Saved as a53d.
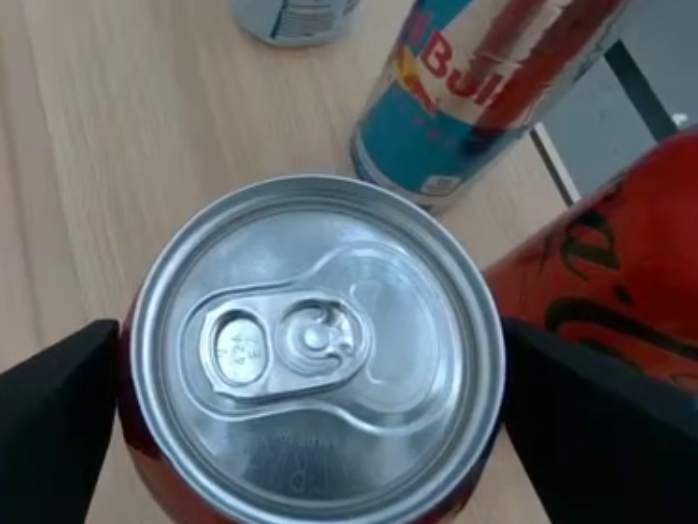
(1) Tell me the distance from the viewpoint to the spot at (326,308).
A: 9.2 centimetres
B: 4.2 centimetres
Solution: A
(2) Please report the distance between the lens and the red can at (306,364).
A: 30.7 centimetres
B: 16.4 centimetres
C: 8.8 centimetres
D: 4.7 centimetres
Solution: C
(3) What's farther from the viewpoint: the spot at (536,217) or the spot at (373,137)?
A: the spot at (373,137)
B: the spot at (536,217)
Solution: B
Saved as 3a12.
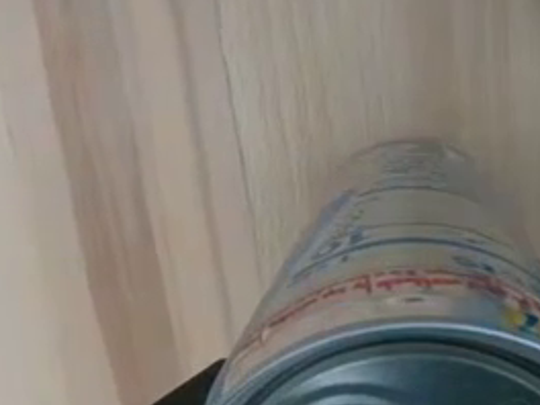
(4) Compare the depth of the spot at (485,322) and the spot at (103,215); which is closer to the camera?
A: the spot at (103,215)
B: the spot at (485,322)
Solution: B
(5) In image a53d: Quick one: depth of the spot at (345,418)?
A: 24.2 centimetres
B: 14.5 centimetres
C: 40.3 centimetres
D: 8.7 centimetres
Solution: D
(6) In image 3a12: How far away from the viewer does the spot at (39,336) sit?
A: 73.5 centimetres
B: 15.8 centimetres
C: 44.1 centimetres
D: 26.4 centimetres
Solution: D
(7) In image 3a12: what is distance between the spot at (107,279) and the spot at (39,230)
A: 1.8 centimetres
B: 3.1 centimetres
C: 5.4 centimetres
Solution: B
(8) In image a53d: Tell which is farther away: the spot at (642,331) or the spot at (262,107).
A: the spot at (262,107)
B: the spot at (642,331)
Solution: A
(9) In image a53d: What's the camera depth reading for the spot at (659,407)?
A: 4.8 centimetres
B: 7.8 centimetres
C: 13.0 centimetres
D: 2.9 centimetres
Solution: B
